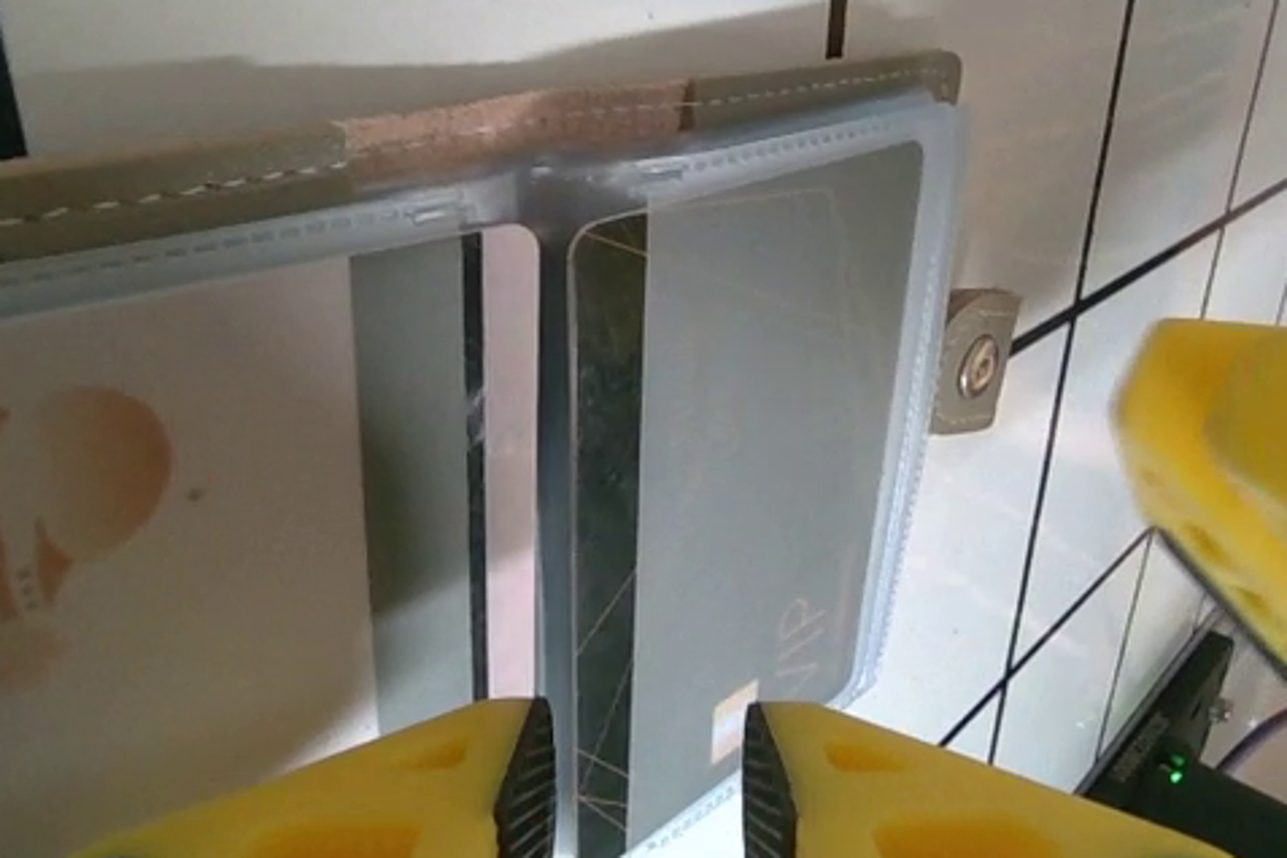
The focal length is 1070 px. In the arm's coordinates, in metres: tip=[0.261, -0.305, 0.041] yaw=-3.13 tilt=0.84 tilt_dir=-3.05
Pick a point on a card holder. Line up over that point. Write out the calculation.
Card holder: pixel (203, 462)
Where the gripper would land: (490, 643)
Gap right in the image ≈ -0.025 m
Gap up in the image ≈ 0.029 m
Image right, in the arm's axes = (cos(yaw), sin(yaw)) = (cos(-3.13), sin(-3.13)) = (-1.000, -0.012)
Image up, in the arm's axes = (-sin(yaw), cos(yaw)) = (0.012, -1.000)
Move = gap right × image right + gap up × image up = -0.025 × (-1.000, -0.012) + 0.029 × (0.012, -1.000) = (0.025, -0.029) m
Goal = tip + move = (0.261, -0.305) + (0.025, -0.029) = (0.286, -0.334) m
Distance to move = √(0.025² + (-0.029)²) = 0.038 m
Lined up to begin with (within 0.02 m)? 0.038 ≥ 0.02, so no
